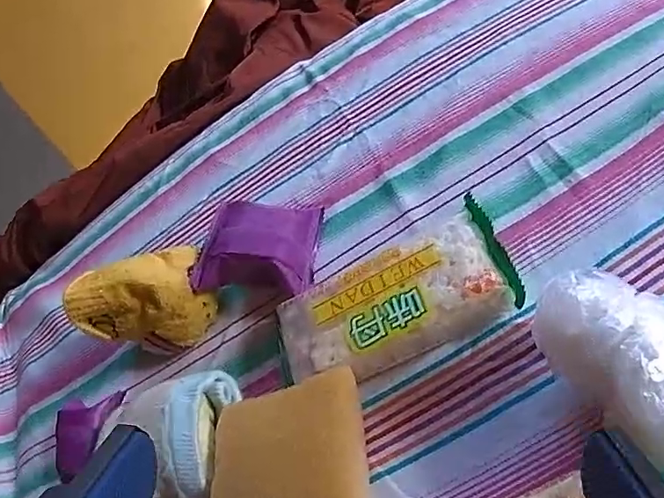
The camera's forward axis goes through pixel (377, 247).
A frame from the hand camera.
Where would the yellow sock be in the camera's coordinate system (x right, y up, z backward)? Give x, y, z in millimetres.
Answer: (-109, -16, -248)
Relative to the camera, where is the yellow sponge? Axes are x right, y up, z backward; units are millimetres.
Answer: (-26, -70, -178)
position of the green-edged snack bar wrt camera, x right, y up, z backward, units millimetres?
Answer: (15, -13, -211)
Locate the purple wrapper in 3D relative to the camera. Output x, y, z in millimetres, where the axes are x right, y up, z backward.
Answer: (-50, 13, -252)
